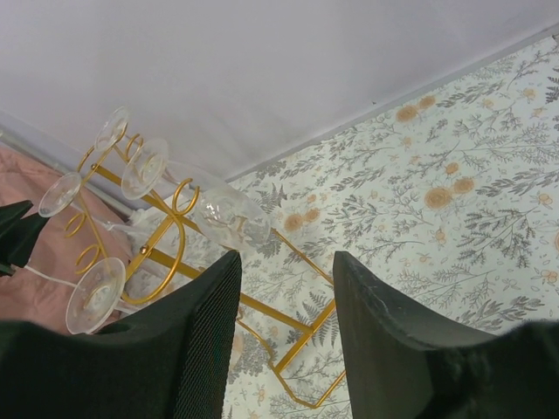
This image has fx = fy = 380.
**What's the spatial distance between the spot at (16, 78) and the spot at (92, 78)? Give it in inches.**
5.4

**Which object lies further away from the lens, the spot at (257, 178) or the spot at (388, 175)?**
spot at (257, 178)

**what's the real distance the spot at (257, 178) to the spot at (108, 187)
Give it in inches.**
15.1

**Say which is nearer to the lens: the spot at (16, 78) or the spot at (108, 187).**
spot at (16, 78)

**Roughly how far is the spot at (16, 118) from the spot at (388, 175) in the actual scene? Give it in inches.**
29.1

**Tell me how far into the scene the spot at (16, 118) sits, measured from the camera. Give it in inches.**
30.3

**Are the camera and the spot at (92, 78) separated by more than 44 inches?**
No.

